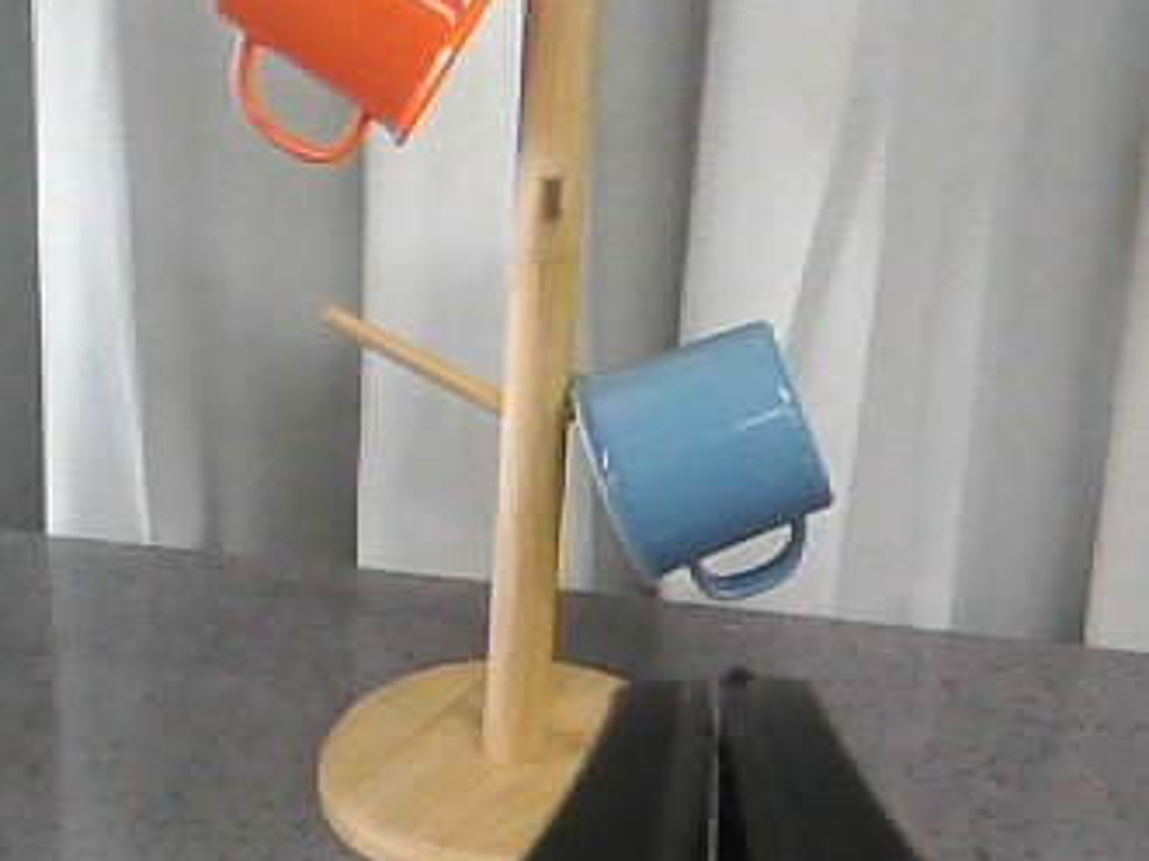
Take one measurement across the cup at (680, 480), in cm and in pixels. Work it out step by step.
Real size: about 6.7 cm
Opposite edges: (609, 506), (811, 434)
Apparent size = sqrt((811 - 609)^2 + (506 - 434)^2) = 214 px
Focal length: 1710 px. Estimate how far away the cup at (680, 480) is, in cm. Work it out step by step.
Distance = focal length * real size / apparent size = 1710 * 6.7 / 214 = 53.5 cm
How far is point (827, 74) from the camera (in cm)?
63.9
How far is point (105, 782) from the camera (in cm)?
57.5
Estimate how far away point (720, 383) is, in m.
0.535
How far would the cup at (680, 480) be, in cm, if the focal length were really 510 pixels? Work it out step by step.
Distance = focal length * real size / apparent size = 510 * 6.7 / 214 = 16.0 cm
